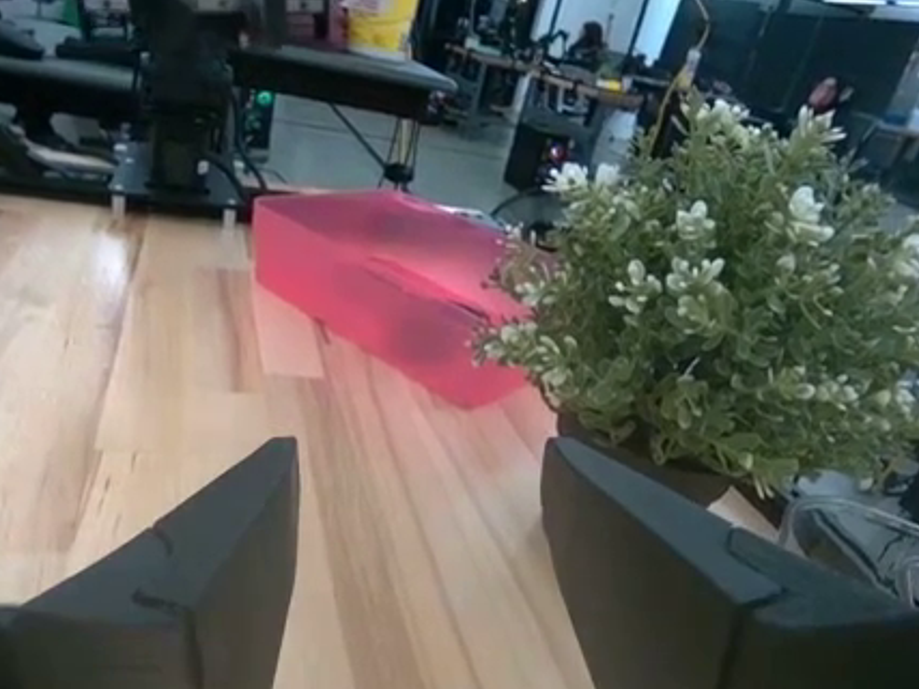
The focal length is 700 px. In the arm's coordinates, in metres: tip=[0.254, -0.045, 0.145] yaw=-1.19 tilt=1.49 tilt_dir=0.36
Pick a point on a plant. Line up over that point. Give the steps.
Plant: at (739, 332)
Going straight down, the gripper lands: below the picture
Offset right in the picture: about 0.120 m
Offset up in the picture: about 0.121 m
Picture right, in the arm's axes = (cos(yaw), sin(yaw)) = (cos(-1.19), sin(-1.19)) = (0.372, -0.928)
Picture up, in the arm's axes = (-sin(yaw), cos(yaw)) = (0.928, 0.372)
Move = offset right * picture right + offset up * picture up = 0.120 * (0.372, -0.928) + 0.121 * (0.928, 0.372) = (0.157, -0.066) m
Target = tip + move = (0.254, -0.045) + (0.157, -0.066) = (0.411, -0.111) m
Distance to move = sqrt(0.157^2 + (-0.066)^2) = 0.170 m
Lined up before the move (within 0.02 m)? 0.170 >= 0.02, so no
